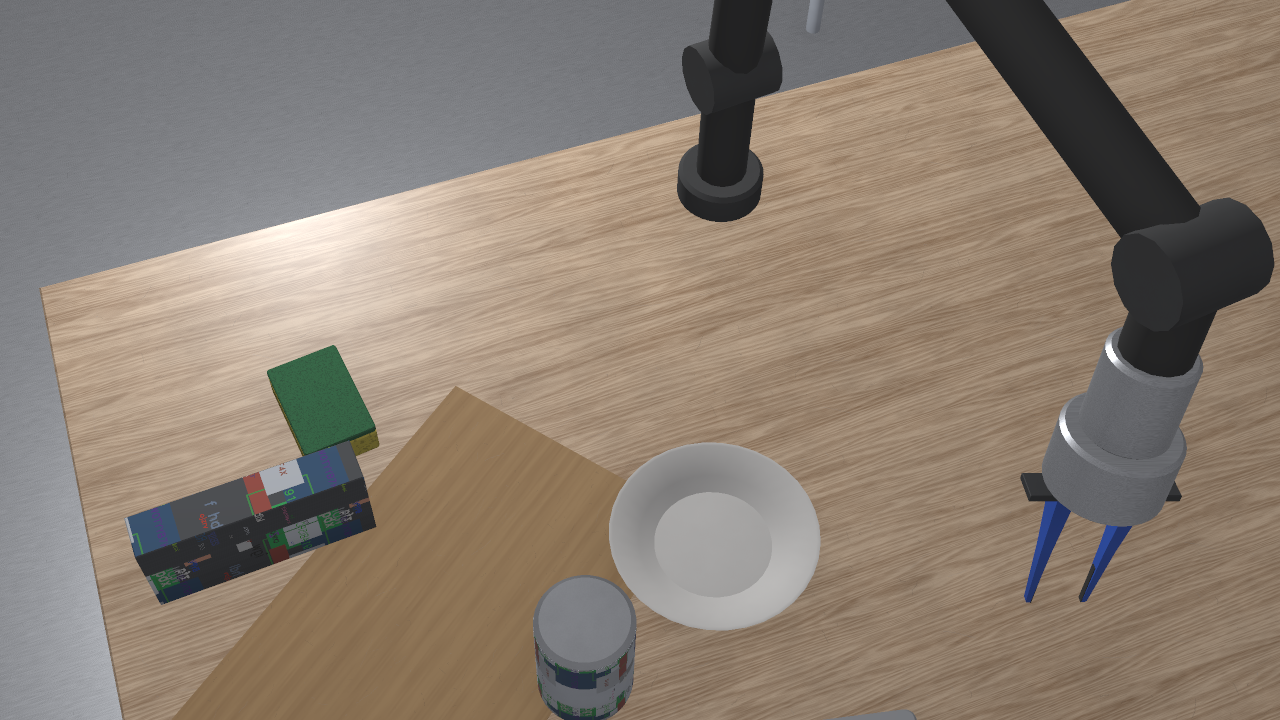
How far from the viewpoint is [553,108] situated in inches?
108.51

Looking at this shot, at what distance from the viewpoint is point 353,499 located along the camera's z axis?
1150 mm

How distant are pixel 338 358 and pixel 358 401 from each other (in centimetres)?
4.9

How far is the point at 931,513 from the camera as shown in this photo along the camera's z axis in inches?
48.03

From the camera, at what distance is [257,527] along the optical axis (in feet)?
3.69

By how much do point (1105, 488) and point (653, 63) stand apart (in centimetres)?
201.7

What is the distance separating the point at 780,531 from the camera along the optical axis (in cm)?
119.7

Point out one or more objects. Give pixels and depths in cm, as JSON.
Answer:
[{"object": "box", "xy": [251, 522], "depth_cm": 111.5}, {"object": "can", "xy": [584, 648], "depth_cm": 102.4}]

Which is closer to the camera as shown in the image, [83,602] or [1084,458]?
[1084,458]

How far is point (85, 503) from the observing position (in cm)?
120.4

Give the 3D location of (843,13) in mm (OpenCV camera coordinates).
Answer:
(410, -698, 2930)

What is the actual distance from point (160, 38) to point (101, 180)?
37.3 centimetres

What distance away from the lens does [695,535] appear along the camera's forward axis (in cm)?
119.7

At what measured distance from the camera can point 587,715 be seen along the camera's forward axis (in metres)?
1.09

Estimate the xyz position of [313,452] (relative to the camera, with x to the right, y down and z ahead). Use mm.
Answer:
(-270, 76, 1201)

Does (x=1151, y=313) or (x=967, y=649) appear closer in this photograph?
(x=1151, y=313)

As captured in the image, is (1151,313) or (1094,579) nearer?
(1151,313)

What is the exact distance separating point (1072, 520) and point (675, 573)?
1.111ft
